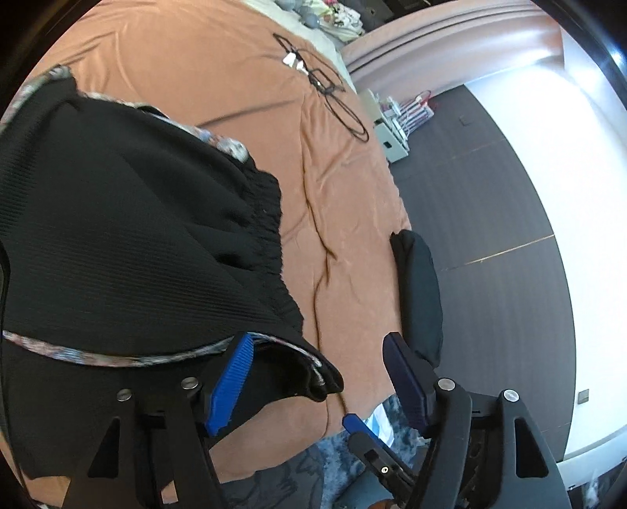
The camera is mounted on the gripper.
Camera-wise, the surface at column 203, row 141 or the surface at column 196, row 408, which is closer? surface at column 196, row 408
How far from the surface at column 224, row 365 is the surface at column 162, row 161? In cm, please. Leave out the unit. 13.5
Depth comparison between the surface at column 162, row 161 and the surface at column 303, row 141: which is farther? surface at column 303, row 141
